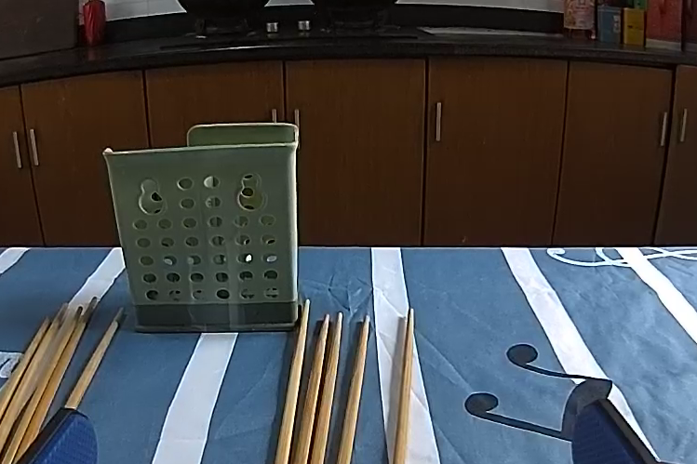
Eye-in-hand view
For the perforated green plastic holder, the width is 12.9 cm.
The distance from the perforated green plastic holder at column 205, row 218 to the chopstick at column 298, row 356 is 11.4 cm.
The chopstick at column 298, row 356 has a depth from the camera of 38.4 cm.
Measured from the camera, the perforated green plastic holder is 38.8 cm away.
